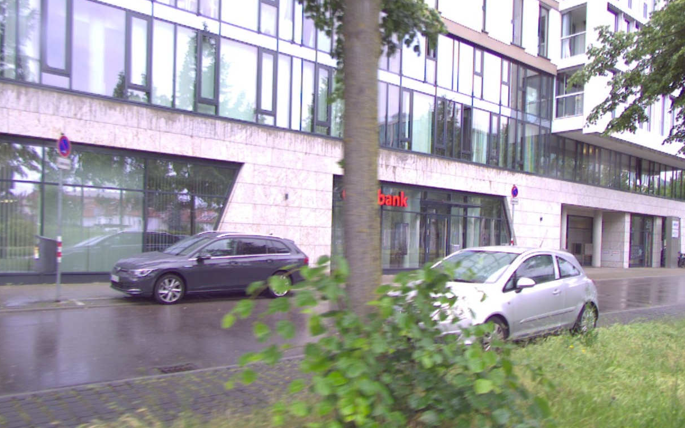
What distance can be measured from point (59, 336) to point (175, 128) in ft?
30.1

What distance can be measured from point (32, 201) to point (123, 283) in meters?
4.76

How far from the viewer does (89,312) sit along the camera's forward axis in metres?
10.1

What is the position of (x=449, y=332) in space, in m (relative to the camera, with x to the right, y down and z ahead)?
(1.32, 1.40, 6.75)

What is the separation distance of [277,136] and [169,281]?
305 inches

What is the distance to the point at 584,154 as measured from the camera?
30713 mm

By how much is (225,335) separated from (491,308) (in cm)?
408

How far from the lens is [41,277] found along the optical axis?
556 inches

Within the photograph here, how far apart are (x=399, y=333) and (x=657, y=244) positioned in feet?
119

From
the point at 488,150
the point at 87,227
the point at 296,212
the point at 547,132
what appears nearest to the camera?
the point at 87,227

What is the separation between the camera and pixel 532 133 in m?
29.7

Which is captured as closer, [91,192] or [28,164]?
[28,164]

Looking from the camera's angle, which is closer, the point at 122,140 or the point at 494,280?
the point at 494,280

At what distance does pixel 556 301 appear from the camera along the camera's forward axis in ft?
25.8

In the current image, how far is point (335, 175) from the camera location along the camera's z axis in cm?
1995

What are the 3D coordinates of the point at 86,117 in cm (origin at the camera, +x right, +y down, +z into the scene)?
(-658, -237, 1474)

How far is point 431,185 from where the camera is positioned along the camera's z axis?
2280 centimetres

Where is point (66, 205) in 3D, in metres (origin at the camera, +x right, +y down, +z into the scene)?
(-7.24, -0.20, 14.91)

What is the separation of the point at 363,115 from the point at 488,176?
74.0ft

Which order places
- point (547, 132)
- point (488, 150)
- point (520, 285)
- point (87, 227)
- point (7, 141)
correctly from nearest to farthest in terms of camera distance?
point (520, 285) → point (7, 141) → point (87, 227) → point (488, 150) → point (547, 132)

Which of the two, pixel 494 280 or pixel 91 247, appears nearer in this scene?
pixel 494 280

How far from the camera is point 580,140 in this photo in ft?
100

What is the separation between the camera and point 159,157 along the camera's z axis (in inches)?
633
